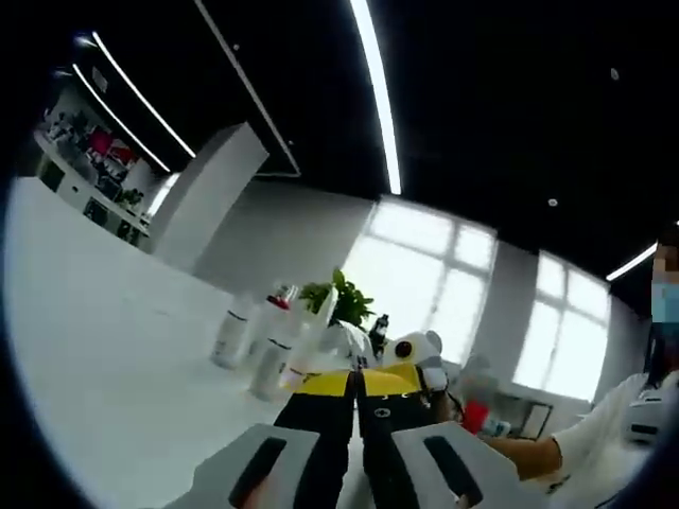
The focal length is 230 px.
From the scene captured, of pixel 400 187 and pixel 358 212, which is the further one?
pixel 358 212

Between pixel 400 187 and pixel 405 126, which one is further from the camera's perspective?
pixel 400 187

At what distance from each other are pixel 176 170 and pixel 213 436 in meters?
5.609

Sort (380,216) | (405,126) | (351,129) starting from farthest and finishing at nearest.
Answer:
(380,216) > (351,129) > (405,126)

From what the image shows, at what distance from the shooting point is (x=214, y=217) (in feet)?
7.971

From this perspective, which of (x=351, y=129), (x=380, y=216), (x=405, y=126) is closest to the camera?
(x=405, y=126)

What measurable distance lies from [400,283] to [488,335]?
1.202m

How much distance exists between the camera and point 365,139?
233.4 cm

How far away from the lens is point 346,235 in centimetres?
278.5

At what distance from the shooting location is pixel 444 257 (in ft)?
8.218

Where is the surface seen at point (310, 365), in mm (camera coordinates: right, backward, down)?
(-70, -356, 170)

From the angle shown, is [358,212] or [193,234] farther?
[358,212]

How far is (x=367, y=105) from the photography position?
1.888 m

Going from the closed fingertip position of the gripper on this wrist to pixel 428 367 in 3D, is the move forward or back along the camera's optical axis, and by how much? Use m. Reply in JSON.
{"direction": "forward", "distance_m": 0.115}

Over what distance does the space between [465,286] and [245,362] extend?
248.7 centimetres

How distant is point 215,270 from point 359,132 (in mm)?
2830

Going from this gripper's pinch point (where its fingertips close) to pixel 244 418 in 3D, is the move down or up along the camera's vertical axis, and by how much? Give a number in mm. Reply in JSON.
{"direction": "down", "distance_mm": 108}

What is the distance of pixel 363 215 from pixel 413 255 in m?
0.819

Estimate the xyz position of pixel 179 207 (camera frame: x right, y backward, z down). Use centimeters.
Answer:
(-193.8, -193.3, -67.3)

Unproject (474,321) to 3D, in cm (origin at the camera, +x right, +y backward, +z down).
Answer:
(137.1, -216.3, 61.0)

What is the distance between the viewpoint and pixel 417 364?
24.4cm

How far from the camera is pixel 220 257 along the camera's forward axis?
10.200 feet

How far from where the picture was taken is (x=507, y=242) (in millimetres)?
2404

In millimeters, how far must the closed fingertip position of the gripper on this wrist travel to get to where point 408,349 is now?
171

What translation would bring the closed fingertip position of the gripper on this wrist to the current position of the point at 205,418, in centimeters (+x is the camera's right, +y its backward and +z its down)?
(-13.1, -1.3, 8.8)

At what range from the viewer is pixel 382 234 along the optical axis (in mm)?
2752

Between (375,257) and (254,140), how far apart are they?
2287 mm
